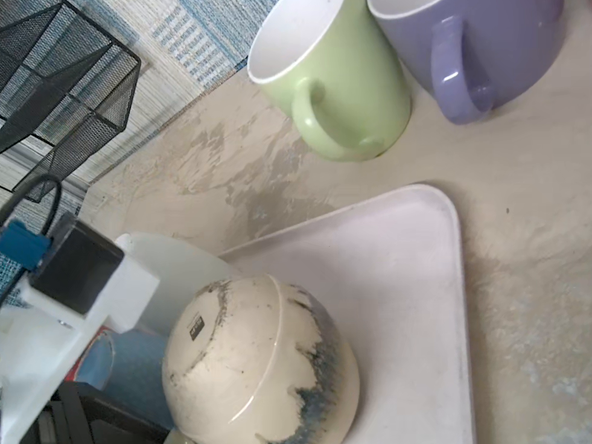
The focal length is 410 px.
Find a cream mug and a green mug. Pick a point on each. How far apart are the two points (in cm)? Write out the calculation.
Cream mug: pixel (259, 369), depth ≈ 19.1 cm
Green mug: pixel (324, 67), depth ≈ 24.4 cm
Difference across the image ≈ 16.2 cm
Depth difference = 24.4 - 19.1 = 5.3 cm
Distance = √(difference across the image² + depth difference²) = √(16.2² + 5.3²) = 17.0 cm
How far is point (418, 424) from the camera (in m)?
0.214
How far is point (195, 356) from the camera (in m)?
0.207
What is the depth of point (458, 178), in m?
0.254
